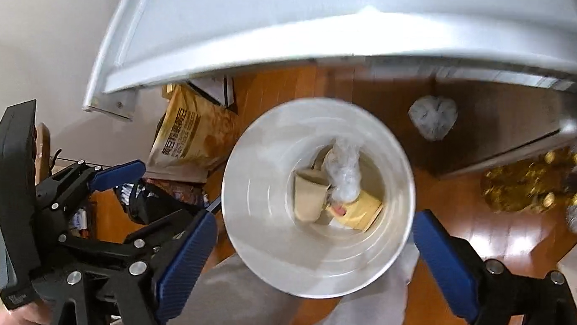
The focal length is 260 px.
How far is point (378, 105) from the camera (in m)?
0.84
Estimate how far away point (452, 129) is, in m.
0.71
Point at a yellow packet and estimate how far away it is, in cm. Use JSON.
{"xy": [361, 211], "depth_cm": 48.0}
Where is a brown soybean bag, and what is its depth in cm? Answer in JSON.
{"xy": [191, 131], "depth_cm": 75.6}
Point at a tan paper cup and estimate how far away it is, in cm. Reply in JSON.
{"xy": [309, 194], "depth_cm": 49.3}
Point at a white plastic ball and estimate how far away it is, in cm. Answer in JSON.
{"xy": [432, 117], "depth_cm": 73.3}
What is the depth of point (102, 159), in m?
0.53
